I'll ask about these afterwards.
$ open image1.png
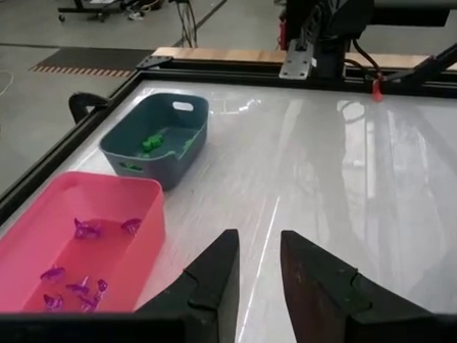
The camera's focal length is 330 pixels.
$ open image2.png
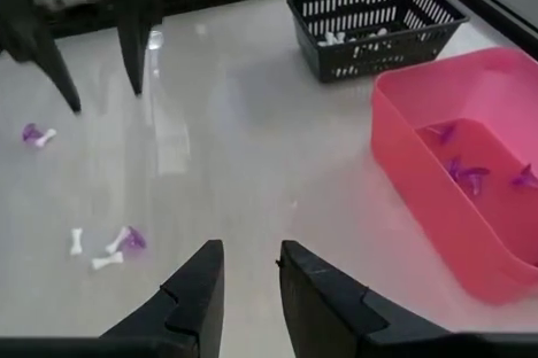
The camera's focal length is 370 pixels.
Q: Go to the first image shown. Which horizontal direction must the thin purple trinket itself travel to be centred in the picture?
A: right
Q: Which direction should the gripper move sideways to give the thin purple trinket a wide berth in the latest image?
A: left
